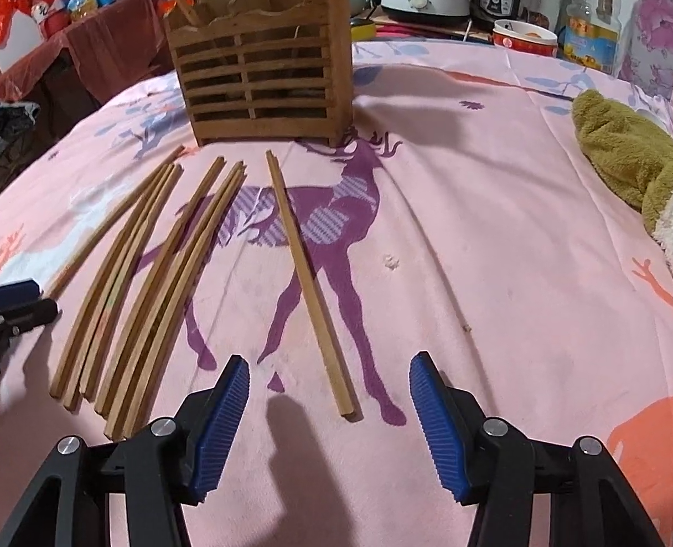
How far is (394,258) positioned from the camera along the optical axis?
0.566 feet

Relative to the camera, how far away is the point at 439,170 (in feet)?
0.72

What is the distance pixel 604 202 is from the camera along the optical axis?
193 millimetres

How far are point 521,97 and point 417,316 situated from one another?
1.083ft

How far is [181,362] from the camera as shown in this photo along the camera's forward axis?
0.14m

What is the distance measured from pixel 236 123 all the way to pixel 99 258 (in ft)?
0.53

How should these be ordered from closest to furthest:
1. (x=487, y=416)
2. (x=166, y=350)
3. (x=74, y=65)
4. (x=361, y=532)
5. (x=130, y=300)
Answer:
1. (x=361, y=532)
2. (x=487, y=416)
3. (x=166, y=350)
4. (x=130, y=300)
5. (x=74, y=65)

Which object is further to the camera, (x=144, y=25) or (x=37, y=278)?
(x=144, y=25)

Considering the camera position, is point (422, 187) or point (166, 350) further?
point (422, 187)

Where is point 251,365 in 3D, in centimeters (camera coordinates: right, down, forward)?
(-3.7, 4.0, 14.2)

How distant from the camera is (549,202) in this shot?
0.19m

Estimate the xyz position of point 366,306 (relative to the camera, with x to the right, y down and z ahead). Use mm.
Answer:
(14, 15, 156)

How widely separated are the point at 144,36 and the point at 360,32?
68.18 inches

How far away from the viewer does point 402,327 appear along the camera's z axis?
0.15 metres

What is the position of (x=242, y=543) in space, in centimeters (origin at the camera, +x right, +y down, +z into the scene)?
(-3.4, 9.9, 9.2)

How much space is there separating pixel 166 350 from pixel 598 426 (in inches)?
8.01

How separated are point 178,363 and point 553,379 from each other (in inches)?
6.73

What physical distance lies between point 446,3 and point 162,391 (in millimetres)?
887

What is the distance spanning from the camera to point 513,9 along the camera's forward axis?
53.0 cm

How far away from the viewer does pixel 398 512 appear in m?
0.10

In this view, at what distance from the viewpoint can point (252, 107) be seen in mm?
255

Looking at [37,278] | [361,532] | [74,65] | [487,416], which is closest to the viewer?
[361,532]

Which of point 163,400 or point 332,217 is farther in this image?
point 332,217
